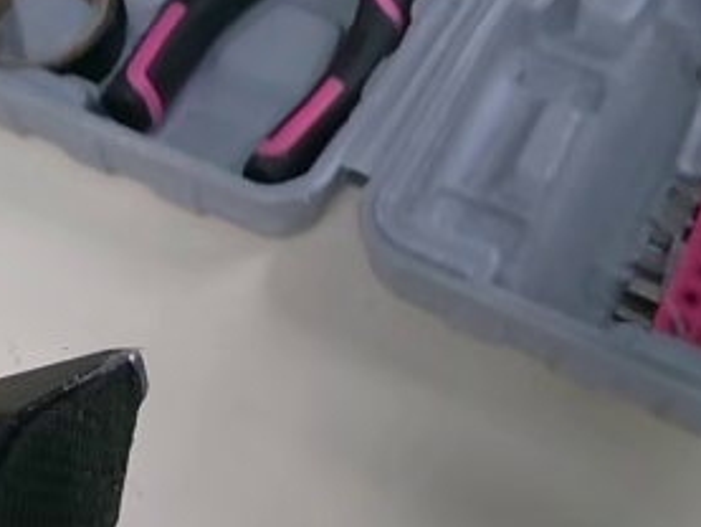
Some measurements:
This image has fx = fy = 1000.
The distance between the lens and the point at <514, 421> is 0.211m.
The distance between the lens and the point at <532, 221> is 0.233m.
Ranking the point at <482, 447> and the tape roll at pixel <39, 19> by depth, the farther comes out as the tape roll at pixel <39, 19>.
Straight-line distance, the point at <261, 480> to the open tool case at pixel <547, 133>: 0.110m.
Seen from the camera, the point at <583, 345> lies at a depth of 0.205m.
